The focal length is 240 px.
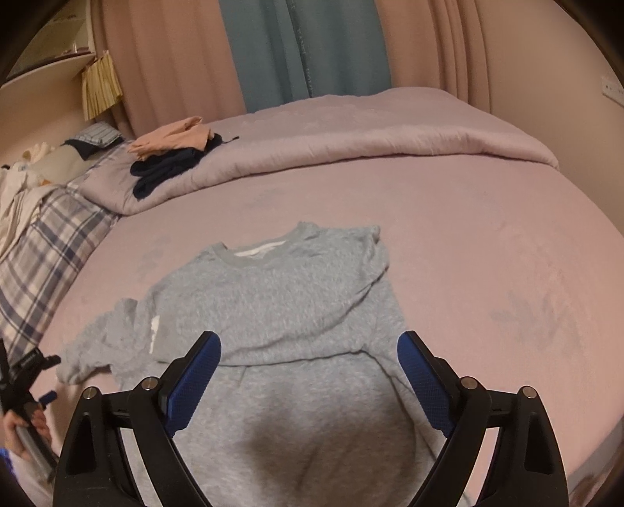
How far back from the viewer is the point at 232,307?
0.991 ft

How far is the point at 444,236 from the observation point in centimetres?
32.3

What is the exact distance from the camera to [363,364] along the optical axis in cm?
21.7

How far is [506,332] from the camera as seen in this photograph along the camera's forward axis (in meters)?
0.198

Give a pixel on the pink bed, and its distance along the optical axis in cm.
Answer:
[487,254], 28.1 cm

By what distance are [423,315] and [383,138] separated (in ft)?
1.522

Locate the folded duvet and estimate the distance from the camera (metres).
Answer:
(371, 129), 0.537 metres

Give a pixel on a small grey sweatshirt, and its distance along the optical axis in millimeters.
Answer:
(281, 312), 280 millimeters

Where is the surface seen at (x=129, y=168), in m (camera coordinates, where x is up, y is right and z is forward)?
(0.393, -0.721, 0.694)

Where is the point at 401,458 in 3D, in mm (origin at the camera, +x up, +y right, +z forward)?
(-158, 74, 145)

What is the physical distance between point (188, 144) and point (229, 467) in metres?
0.763

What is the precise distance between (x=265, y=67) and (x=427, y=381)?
1417mm

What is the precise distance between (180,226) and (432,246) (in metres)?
0.525

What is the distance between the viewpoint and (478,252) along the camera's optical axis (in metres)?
0.287

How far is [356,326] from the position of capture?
24.7cm

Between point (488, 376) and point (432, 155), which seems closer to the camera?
point (488, 376)

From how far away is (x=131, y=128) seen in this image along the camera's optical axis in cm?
103.6

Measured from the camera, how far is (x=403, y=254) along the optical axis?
0.316 m

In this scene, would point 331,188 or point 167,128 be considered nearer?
point 331,188

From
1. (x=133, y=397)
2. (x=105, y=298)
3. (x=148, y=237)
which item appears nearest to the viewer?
(x=133, y=397)
